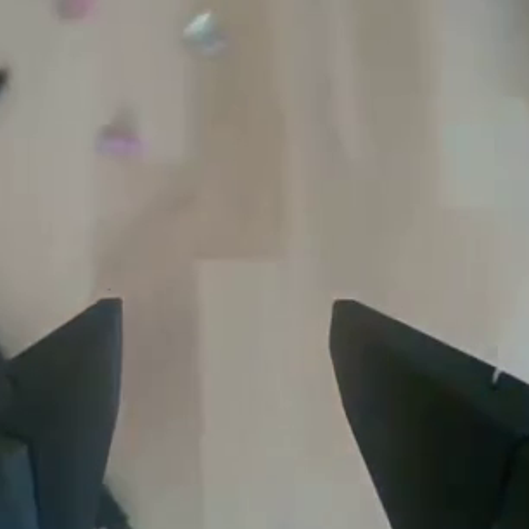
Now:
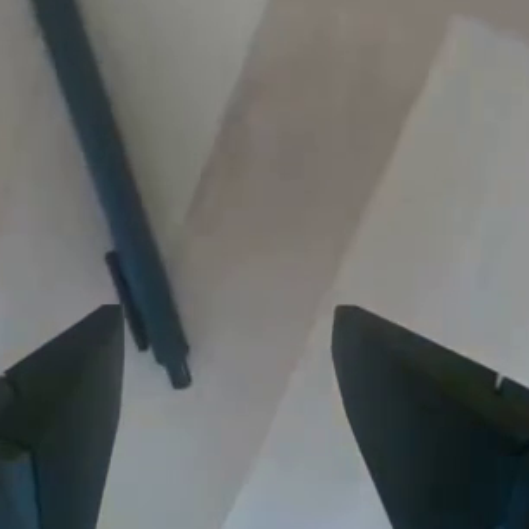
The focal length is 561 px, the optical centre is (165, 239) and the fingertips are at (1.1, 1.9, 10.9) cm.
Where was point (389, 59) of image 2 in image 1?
[172, 295]
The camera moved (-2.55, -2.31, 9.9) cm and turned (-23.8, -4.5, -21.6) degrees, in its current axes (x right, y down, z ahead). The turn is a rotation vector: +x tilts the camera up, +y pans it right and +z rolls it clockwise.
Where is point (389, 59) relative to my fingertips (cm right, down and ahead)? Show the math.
Match in image 1: (172, 295)
Lens distortion: small
Corrected for the turn = (172, 295) rotated by (23.8, 4.5, 21.6) degrees = (240, 68)
Disparity in x = 240 − 389 = -149 px
Pixels from centre = 240 − 165 = 75 px
Depth = (focal length × move right − pixels from centre × move ahead) ÷ disparity = (561 × (-2.55) − 75 × 9.9) ÷ (-149) = (-1430.55 − 742.5) ÷ (-149) = -2173.05 ÷ (-149) = 14.6 cm
Right of the camera = (x − centre x) × depth ÷ focal length = (389 − 165) × 14.6 ÷ 561 = 5.8 cm
Down from the camera = (y − centre y) × depth ÷ focal length = (59 − 239) × 14.6 ÷ 561 = -4.7 cm
From the fingertips = (right, down, depth) − fingertips = (5.8, -4.7, 14.6) − (1.1, 1.9, 10.9) = (4.7, -6.6, 3.7) cm
Would the fingertips close on that exact spot? no
